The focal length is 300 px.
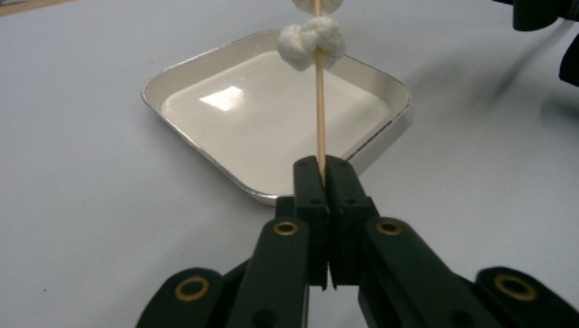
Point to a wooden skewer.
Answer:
[320,104]

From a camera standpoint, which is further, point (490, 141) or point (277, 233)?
point (490, 141)

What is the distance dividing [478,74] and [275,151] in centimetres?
21.7

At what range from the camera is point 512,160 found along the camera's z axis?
20.0cm

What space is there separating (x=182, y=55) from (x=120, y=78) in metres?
0.058

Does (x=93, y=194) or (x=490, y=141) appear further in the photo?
(x=490, y=141)

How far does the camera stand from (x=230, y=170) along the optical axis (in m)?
0.181

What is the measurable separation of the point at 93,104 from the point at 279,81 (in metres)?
0.142

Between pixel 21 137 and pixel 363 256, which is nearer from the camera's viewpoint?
pixel 363 256

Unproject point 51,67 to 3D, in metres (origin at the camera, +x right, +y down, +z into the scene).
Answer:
(-0.201, -0.082, 0.248)

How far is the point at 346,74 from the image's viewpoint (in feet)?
0.816

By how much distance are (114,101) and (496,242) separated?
0.875ft

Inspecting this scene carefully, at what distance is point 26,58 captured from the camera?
0.839 ft

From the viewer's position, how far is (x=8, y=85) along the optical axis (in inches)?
9.02

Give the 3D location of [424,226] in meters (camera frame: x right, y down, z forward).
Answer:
(0.074, 0.034, 0.163)

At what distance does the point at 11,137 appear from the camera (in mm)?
192

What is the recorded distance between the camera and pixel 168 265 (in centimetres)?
14.1

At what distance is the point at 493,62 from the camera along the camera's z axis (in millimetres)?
292
